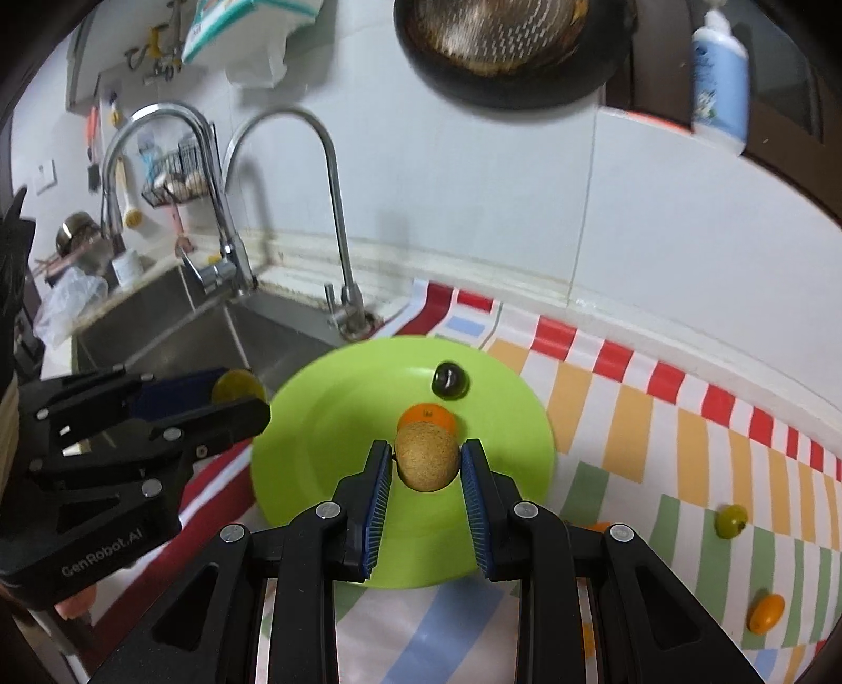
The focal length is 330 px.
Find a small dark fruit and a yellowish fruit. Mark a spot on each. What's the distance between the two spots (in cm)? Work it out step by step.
Small dark fruit: at (451, 383), depth ≈ 25.3 cm
Yellowish fruit: at (425, 447), depth ≈ 11.0 cm
Offset across the image ≈ 2.4 cm
Depth offset = 25.3 - 11.0 = 14.3 cm
Distance = √(offset across the image² + depth offset²) = √(2.4² + 14.3²) = 14.5 cm
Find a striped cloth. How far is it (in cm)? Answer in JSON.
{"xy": [653, 445], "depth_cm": 22.2}
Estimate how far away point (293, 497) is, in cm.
19.0
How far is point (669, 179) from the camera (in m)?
0.188
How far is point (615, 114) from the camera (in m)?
0.180
